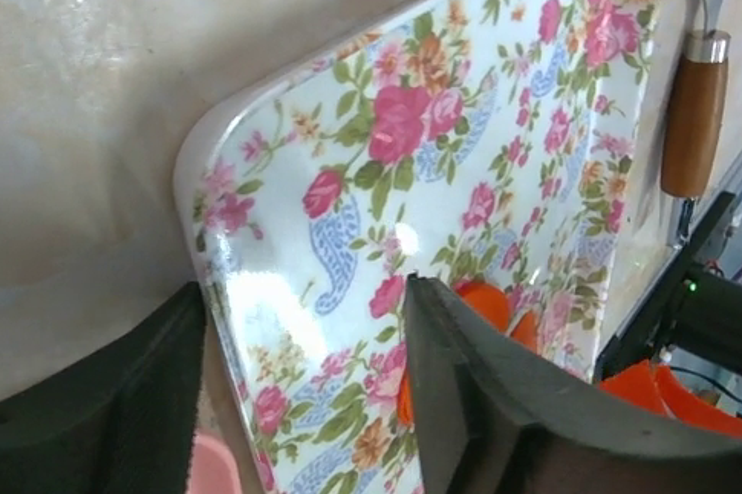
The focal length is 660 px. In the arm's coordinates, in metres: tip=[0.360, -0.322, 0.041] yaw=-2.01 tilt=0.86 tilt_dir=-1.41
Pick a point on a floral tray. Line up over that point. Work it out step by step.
Floral tray: at (426, 156)
Where the gripper would land: (254, 262)
Gap right in the image ~ 0.066 m
Gap up in the image ~ 0.011 m
Image right, in the arm's axes = (cos(yaw), sin(yaw)) = (cos(-2.01), sin(-2.01)) = (-0.425, -0.905)
Image up, in the arm's axes = (-sin(yaw), cos(yaw)) = (0.905, -0.425)
Move = gap right * image right + gap up * image up = 0.066 * (-0.425, -0.905) + 0.011 * (0.905, -0.425) = (-0.018, -0.064) m
Target = tip + move = (0.360, -0.322) + (-0.018, -0.064) = (0.342, -0.386) m
Length of the move = sqrt((-0.018)**2 + (-0.064)**2) = 0.066 m
Already lined up (within 0.02 m)? 0.066 >= 0.02, so no
